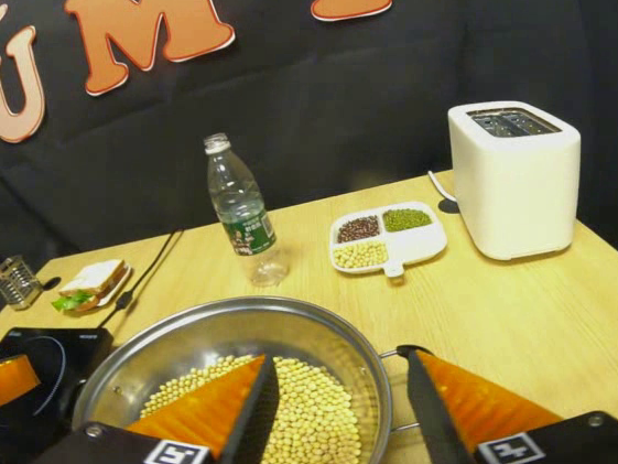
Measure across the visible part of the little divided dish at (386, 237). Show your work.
Physical size ≈ 15.9 cm
Edge pixels: (330, 254), (443, 230)
Size in the image = sqrt((443 - 330)^2 + (254 - 230)^2) = 116 px
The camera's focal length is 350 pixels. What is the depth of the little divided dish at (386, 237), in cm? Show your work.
Distance from the camera = focal length * physical size / size in the image = 350 * 15.9 / 116 = 48.0 cm
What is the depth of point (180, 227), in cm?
80.0
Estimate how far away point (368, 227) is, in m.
0.528
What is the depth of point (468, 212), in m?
0.444
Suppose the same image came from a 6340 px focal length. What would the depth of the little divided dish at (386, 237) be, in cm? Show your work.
Distance from the camera = focal length * physical size / size in the image = 6340 * 15.9 / 116 = 869.0 cm
